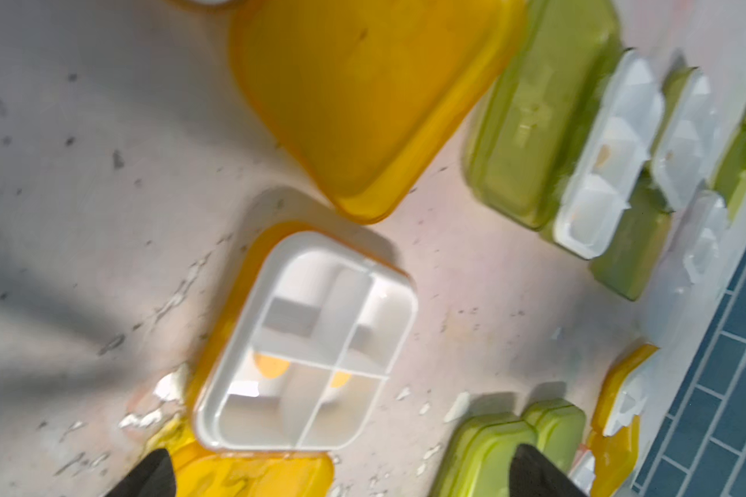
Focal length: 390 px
[request] Checking alignment with the opaque white plastic tray seen at [290, 391]: does the arm go left or right?
[reply] Left
[request] Tell me the along-axis distance from the gripper's tips to the opaque white plastic tray seen at [290, 391].
[reply] About 38 mm
